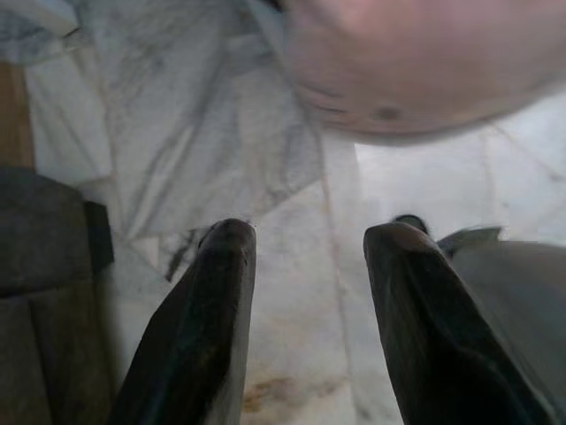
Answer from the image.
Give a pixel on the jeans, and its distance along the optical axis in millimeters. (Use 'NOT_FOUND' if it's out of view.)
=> NOT_FOUND
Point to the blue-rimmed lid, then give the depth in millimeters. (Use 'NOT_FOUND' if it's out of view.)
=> NOT_FOUND
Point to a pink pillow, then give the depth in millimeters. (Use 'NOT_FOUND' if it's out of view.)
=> x=424, y=67, 370 millimeters
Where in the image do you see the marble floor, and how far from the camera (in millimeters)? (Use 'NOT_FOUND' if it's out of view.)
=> x=177, y=132, 685 millimeters
